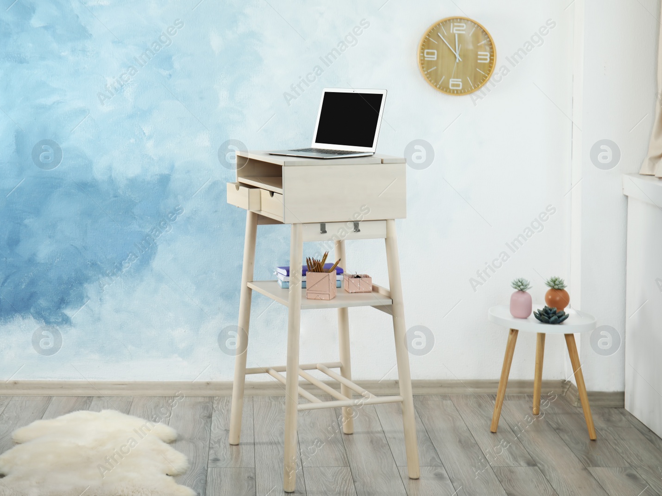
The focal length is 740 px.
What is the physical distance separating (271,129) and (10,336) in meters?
1.39

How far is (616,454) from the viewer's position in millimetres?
2604

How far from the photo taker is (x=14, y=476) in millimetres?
2330

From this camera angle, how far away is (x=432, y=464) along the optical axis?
99.3 inches

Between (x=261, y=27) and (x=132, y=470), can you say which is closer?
(x=132, y=470)

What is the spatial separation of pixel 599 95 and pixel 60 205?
2.23m

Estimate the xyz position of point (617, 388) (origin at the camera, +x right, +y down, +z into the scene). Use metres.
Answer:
(1.20, 0.59, 3.12)

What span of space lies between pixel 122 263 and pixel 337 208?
1.22 meters

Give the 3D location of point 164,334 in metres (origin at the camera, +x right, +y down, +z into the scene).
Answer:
(-0.70, 0.37, 3.15)

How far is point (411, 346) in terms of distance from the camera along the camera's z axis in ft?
10.7

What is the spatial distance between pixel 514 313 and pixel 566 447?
1.69ft

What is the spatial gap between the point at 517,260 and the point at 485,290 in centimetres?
18

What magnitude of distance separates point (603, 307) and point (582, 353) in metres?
0.21

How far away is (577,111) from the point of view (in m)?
3.07

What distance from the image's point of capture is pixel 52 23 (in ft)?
9.69

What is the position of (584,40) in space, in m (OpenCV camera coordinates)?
(1.01, -0.83, 2.97)

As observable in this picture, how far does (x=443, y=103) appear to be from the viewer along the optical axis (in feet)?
10.2

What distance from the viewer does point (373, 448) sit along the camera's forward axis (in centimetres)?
266

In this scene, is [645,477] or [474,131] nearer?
[645,477]

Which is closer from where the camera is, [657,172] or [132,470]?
[132,470]

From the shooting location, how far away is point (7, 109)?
2.98m
